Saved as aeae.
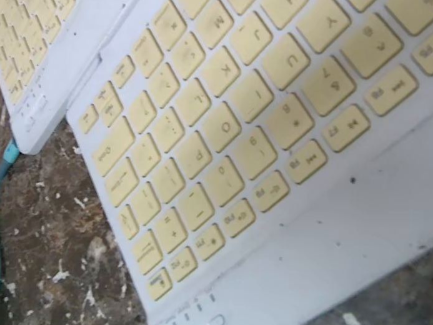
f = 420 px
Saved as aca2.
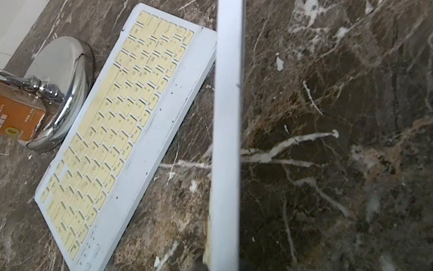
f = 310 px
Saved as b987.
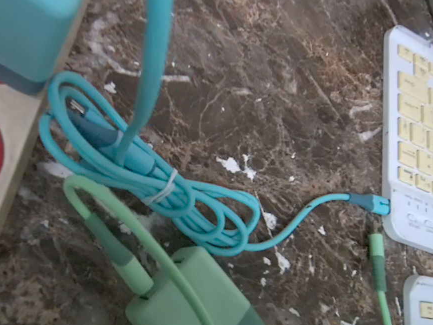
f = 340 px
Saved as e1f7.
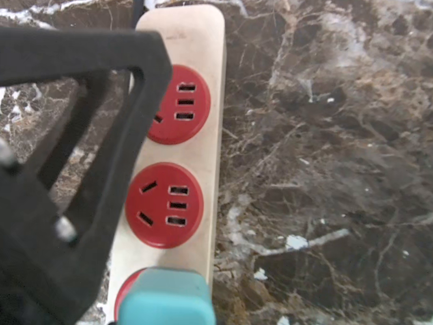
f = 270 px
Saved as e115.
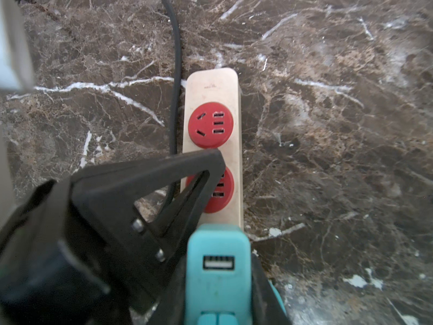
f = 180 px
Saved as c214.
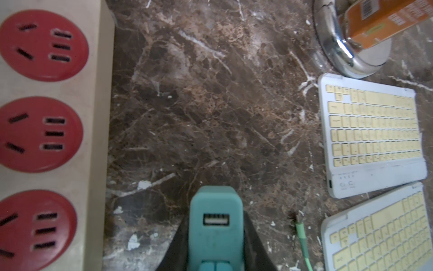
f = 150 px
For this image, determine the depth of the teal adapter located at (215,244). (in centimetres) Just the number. 6.9
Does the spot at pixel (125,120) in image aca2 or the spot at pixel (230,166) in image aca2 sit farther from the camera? spot at pixel (125,120) in image aca2
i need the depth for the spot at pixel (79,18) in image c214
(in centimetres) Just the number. 8.9
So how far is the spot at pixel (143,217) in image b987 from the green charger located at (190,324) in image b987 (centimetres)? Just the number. 5.1
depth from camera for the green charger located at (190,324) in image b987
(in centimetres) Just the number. 12.4
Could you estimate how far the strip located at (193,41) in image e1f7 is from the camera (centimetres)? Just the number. 13.6
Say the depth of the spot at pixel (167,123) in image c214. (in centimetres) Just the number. 12.9
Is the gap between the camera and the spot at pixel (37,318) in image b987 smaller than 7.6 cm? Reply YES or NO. NO
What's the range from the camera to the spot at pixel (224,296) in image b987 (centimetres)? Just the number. 13.6
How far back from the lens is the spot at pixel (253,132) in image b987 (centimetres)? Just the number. 20.3
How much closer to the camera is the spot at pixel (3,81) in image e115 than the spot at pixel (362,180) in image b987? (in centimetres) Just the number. 18.0
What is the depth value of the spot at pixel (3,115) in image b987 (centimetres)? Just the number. 10.6
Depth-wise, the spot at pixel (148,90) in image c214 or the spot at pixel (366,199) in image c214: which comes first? spot at pixel (148,90) in image c214
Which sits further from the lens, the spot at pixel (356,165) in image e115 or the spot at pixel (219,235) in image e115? spot at pixel (356,165) in image e115
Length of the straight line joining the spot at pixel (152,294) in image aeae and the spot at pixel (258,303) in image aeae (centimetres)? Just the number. 5.4
